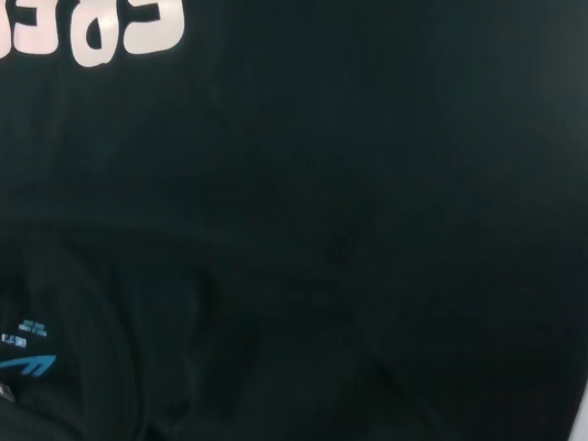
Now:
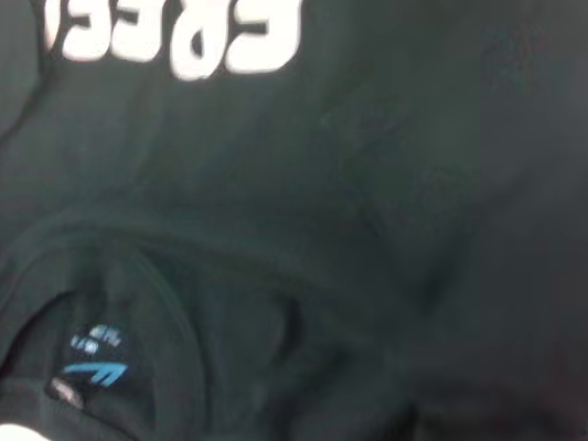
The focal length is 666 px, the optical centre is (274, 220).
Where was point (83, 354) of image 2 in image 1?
[13, 350]
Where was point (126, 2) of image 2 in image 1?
[23, 2]
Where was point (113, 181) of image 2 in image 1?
[25, 177]
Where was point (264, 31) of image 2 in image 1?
[154, 15]
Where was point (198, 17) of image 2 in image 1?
[91, 7]
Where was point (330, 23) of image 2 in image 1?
[213, 0]
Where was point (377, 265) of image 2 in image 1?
[275, 222]
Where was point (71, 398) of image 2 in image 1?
[2, 393]
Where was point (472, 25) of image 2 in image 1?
out of view
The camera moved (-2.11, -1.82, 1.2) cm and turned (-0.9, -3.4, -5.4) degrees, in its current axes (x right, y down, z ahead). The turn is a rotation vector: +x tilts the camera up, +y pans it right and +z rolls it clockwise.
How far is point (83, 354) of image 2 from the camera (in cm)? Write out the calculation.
Match in image 1: (13, 350)
Lens distortion: small
Without the rotation = (13, 350) rotated by (0.9, 3.4, 5.4) degrees = (48, 314)
Disparity in y = 314 - 354 = -40 px
Pixels from centre = 314 - 220 = 94 px
Depth = (focal length * move down - pixels from centre * move ahead) / disparity = (666 * (-1.82) - 94 * 1.2) / (-40) = (-1212.12 - 112.8) / (-40) = -1324.92 / (-40) = 33.1 cm
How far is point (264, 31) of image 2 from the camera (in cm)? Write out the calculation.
Match in image 1: (154, 15)
Lens distortion: small
Without the rotation = (154, 15) rotated by (0.9, 3.4, 5.4) degrees = (214, -3)
Disparity in x = 214 - 264 = -50 px
Pixels from centre = 214 - 274 = -60 px
Depth = (focal length * move right - pixels from centre * move ahead) / disparity = (666 * (-2.11) - (-60) * 1.2) / (-50) = (-1405.26 - (-72)) / (-50) = -1333.26 / (-50) = 26.7 cm
